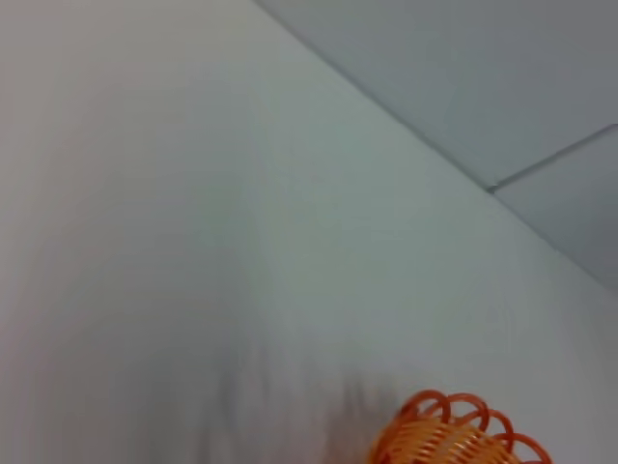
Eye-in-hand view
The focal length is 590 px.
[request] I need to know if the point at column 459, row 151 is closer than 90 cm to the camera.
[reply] Yep.
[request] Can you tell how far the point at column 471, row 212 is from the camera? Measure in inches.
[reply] 19.2 in.
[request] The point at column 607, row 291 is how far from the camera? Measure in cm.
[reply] 72.8 cm.
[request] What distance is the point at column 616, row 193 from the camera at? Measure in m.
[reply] 0.551 m.
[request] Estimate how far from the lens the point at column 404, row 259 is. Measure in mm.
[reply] 363 mm.
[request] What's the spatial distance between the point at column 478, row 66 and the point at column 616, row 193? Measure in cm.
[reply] 23.1 cm.
